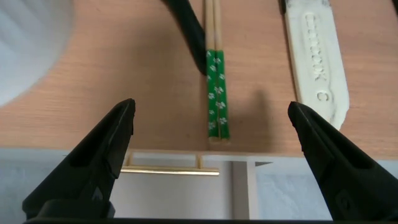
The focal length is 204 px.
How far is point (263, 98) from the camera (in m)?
0.179
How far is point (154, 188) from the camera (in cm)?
52.4
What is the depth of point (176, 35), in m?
0.197
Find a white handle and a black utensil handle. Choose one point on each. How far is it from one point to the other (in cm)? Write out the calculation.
White handle: at (317, 56), depth ≈ 18.4 cm
Black utensil handle: at (185, 28), depth ≈ 18.9 cm
Difference in the image plane ≈ 12.3 cm
Depth difference = 18.9 - 18.4 = 0.5 cm
Distance = sqrt(difference in the image plane^2 + depth difference^2) = sqrt(12.3^2 + 0.5^2) = 12.3 cm
